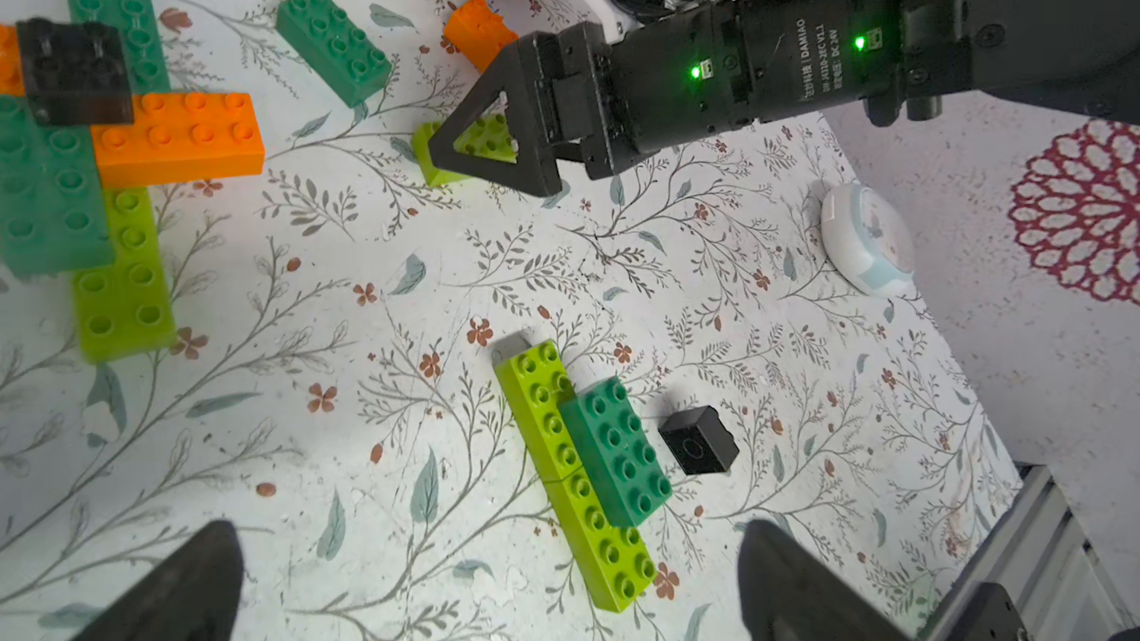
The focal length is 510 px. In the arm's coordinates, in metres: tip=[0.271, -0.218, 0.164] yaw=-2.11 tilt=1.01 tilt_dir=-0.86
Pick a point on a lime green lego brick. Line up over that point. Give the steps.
Lime green lego brick: at (611, 554)
Spot straight below the gripper: (332, 535)
Gap right in the picture ≈ 0.136 m
Gap up in the picture ≈ -0.009 m
Picture right, in the arm's axes = (cos(yaw), sin(yaw)) = (cos(-2.11), sin(-2.11)) = (-0.513, -0.858)
Picture up, in the arm's axes = (-sin(yaw), cos(yaw)) = (0.858, -0.513)
Move = gap right * picture right + gap up * picture up = 0.136 * (-0.513, -0.858) + (-0.009) * (0.858, -0.513) = (-0.077, -0.112) m
Goal = tip + move = (0.271, -0.218) + (-0.077, -0.112) = (0.194, -0.330) m
Length of the move = sqrt((-0.077)^2 + (-0.112)^2) = 0.136 m
Lined up before the move (within 0.02 m)? 0.136 >= 0.02, so no
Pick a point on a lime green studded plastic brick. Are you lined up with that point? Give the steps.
Lime green studded plastic brick: at (124, 307)
Spot straight below the gripper: (332, 535)
Gap right in the picture ≈ -0.097 m
Gap up in the picture ≈ 0.078 m
Picture right, in the arm's axes = (cos(yaw), sin(yaw)) = (cos(-2.11), sin(-2.11)) = (-0.513, -0.858)
Picture up, in the arm's axes = (-sin(yaw), cos(yaw)) = (0.858, -0.513)
Move = gap right * picture right + gap up * picture up = -0.097 * (-0.513, -0.858) + 0.078 * (0.858, -0.513) = (0.117, 0.043) m
Goal = tip + move = (0.271, -0.218) + (0.117, 0.043) = (0.388, -0.175) m
Length of the move = sqrt(0.117^2 + 0.043^2) = 0.125 m
Lined up (within 0.02 m)? 0.125 >= 0.02, so no
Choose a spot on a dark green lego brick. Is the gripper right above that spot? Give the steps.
Dark green lego brick: at (352, 65)
Spot straight below the gripper: (332, 535)
Gap right in the picture ≈ -0.026 m (as if seen from straight overhead; perspective puts the point's pixel right of the landing spot)
Gap up in the picture ≈ 0.226 m
Picture right, in the arm's axes = (cos(yaw), sin(yaw)) = (cos(-2.11), sin(-2.11)) = (-0.513, -0.858)
Picture up, in the arm's axes = (-sin(yaw), cos(yaw)) = (0.858, -0.513)
Move = gap right * picture right + gap up * picture up = -0.026 * (-0.513, -0.858) + 0.226 * (0.858, -0.513) = (0.207, -0.094) m
Goal = tip + move = (0.271, -0.218) + (0.207, -0.094) = (0.478, -0.312) m
Length of the move = sqrt(0.207^2 + (-0.094)^2) = 0.227 m
Lined up (within 0.02 m)? 0.227 >= 0.02, so no
